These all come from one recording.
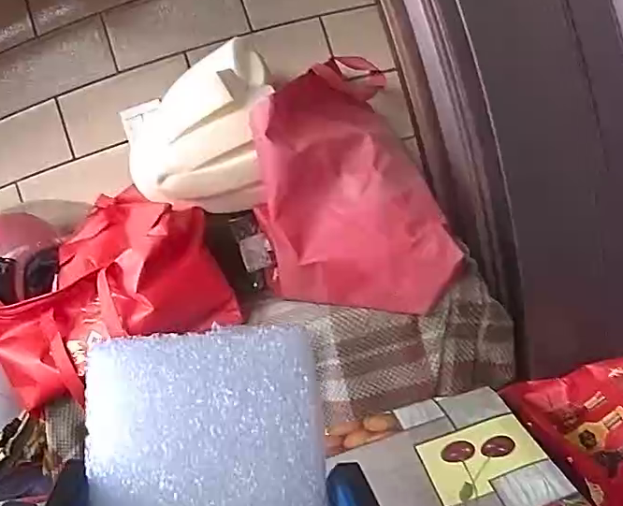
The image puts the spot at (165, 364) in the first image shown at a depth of 12.8 centimetres.
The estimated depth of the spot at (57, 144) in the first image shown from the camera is 104.0 centimetres.
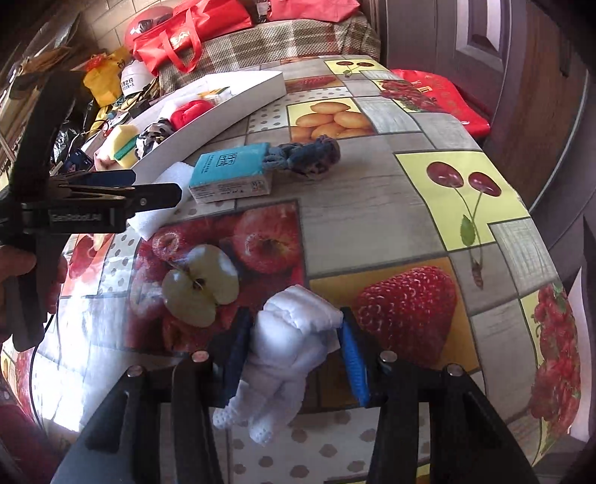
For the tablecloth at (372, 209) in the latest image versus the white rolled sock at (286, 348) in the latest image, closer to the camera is the white rolled sock.
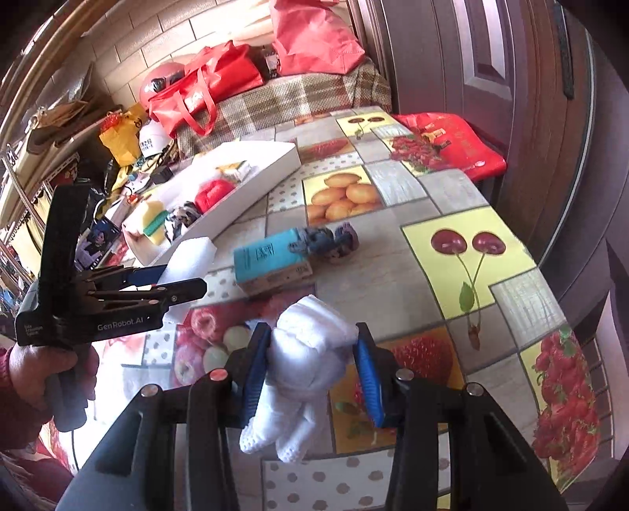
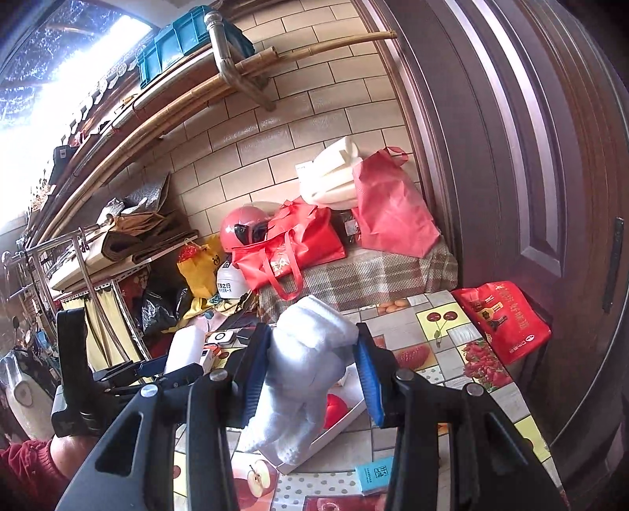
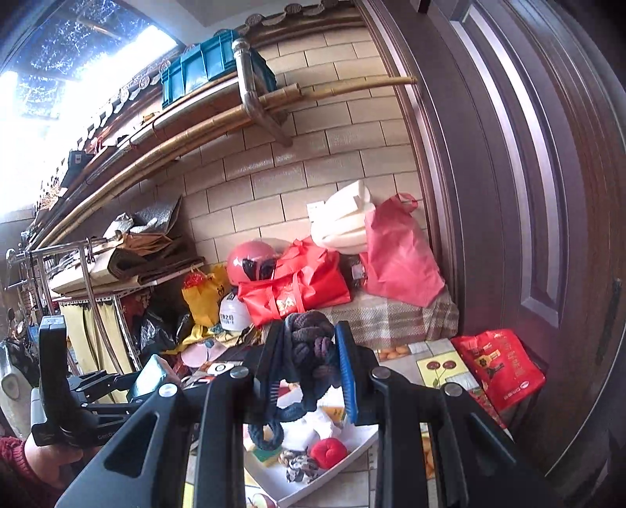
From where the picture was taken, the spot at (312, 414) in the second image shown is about 10.0 centimetres away.
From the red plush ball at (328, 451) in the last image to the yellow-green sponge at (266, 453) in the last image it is 12.6 centimetres.
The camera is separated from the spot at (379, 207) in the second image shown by 16.9 centimetres.
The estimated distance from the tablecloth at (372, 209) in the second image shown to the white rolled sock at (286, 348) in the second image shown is 12.4 centimetres.
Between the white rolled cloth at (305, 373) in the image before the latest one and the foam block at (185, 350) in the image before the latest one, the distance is 19.5 centimetres.
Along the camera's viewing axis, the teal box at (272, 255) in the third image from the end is 22.7 centimetres out.
